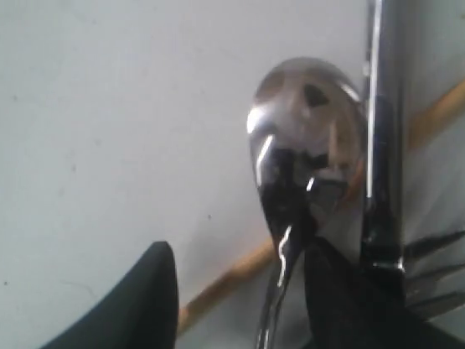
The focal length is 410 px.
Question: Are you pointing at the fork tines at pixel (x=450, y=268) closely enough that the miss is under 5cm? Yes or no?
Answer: No.

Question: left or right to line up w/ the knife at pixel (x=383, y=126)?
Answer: Right, judging by the image.

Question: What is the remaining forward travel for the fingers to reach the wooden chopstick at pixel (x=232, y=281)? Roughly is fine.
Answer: Approximately 1cm.

